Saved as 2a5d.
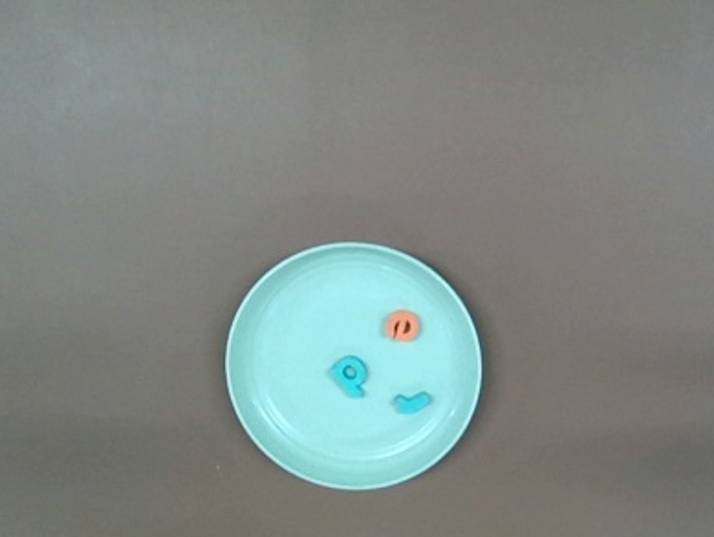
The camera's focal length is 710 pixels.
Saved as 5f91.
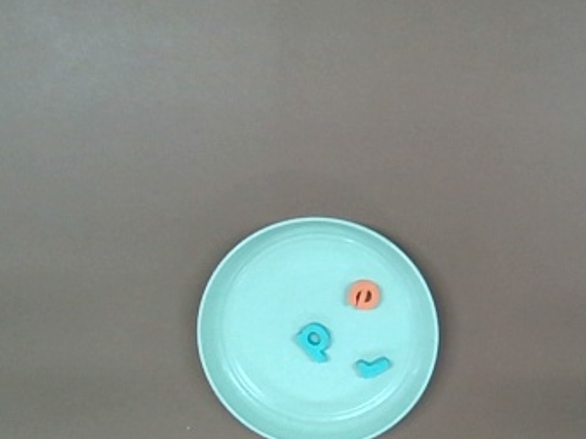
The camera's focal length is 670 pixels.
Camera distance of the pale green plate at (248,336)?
0.579 metres
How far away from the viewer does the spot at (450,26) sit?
0.529 metres
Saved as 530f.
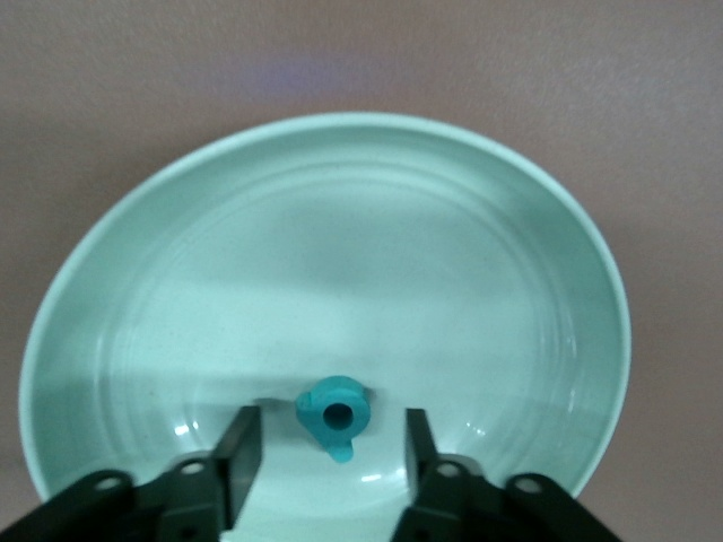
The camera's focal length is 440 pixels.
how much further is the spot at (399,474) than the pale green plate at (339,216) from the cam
0.042 metres
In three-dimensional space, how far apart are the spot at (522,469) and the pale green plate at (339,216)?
0.131 metres
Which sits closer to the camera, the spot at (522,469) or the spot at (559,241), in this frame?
the spot at (559,241)
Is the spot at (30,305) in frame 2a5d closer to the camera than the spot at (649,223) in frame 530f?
no
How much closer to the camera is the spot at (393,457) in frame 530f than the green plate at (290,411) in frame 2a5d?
0.400 metres
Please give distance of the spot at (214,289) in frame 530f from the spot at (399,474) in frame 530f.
0.110 metres
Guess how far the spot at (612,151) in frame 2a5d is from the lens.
0.527 metres
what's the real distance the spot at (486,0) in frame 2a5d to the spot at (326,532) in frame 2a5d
0.443 metres
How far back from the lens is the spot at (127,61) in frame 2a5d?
0.566 metres
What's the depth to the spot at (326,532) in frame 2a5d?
0.596 metres
